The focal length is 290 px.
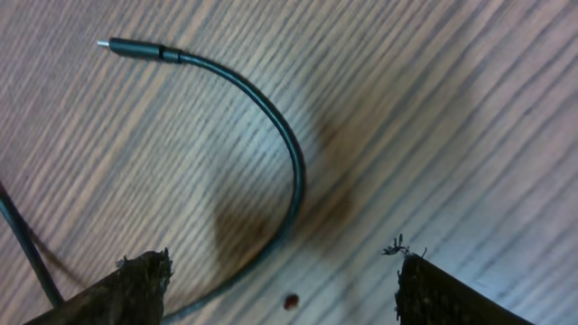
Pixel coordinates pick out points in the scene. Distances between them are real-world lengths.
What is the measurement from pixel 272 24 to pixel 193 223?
0.096 m

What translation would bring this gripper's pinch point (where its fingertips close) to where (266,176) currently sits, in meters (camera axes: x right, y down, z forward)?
(-0.008, -0.028, 0.035)

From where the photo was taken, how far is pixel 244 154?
0.131 m

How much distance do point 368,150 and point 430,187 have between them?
2.9 centimetres

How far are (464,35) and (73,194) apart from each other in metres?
0.191

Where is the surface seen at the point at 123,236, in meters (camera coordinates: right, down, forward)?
(-0.081, 0.037, 0.144)

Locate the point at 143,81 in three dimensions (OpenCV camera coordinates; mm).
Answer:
(-66, -37, 134)

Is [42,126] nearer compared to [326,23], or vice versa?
[326,23]

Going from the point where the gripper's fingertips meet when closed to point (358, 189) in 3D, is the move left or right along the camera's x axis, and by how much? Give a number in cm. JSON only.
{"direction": "right", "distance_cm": 3.1}

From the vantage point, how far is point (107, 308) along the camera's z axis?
6.3cm

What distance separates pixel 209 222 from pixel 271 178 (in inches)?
1.45

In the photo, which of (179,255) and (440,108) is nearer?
(440,108)

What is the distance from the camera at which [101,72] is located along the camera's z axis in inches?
5.39

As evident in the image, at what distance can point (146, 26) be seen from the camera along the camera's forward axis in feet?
0.431

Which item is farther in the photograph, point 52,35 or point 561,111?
point 52,35

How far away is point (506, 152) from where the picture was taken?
0.115 m

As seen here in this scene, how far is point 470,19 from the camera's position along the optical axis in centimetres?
11.2

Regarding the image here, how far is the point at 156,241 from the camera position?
0.465 feet

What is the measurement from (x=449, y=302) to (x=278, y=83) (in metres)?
0.097

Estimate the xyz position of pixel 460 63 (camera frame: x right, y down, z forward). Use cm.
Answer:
(6.8, -3.8, 11.4)

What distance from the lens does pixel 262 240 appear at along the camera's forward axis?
0.439 feet

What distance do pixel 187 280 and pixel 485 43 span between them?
0.164 meters

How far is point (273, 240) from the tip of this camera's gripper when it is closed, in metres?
0.039

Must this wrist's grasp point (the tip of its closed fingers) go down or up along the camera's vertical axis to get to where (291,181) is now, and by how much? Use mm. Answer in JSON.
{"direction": "up", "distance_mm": 26}

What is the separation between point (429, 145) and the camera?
0.390 feet
